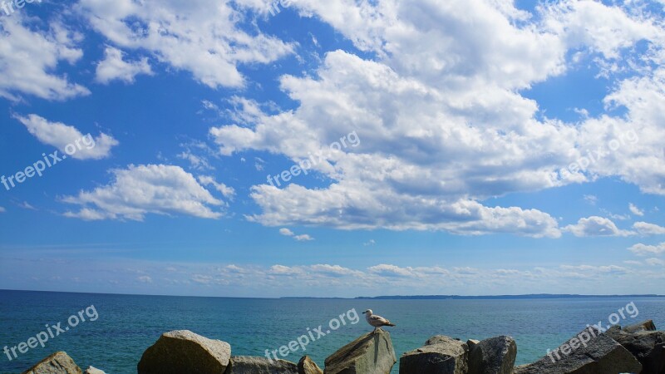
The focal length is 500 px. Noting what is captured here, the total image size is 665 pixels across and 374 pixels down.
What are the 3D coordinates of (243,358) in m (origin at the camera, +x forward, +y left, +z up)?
(12.98, 2.30, -4.46)

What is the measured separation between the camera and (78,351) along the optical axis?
36469 mm

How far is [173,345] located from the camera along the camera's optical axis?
1251cm

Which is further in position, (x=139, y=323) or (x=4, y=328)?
(x=139, y=323)

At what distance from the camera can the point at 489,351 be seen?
1326 cm

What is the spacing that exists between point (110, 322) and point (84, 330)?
13.4 meters

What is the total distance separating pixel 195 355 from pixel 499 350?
7.82 meters

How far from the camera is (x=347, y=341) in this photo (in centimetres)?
4250

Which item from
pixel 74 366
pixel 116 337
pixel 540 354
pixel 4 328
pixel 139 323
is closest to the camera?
pixel 74 366

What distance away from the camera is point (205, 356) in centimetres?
1244

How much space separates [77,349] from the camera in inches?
1475

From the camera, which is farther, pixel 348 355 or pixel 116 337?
pixel 116 337

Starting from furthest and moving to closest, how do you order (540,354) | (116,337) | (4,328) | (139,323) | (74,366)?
(139,323) > (4,328) > (116,337) > (540,354) > (74,366)

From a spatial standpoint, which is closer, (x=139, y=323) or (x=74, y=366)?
(x=74, y=366)

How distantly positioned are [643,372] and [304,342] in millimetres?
30506

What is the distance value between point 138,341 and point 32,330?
67.2ft

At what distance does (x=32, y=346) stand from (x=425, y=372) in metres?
35.6

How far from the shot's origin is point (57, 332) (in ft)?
171

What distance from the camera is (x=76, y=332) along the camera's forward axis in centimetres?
5178

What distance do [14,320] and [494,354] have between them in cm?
7628

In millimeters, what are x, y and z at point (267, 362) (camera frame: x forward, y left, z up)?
(12906, 1685, -4539)

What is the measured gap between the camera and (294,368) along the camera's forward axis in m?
13.2

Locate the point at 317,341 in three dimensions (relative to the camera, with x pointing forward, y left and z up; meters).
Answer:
(42.31, 1.30, -13.05)
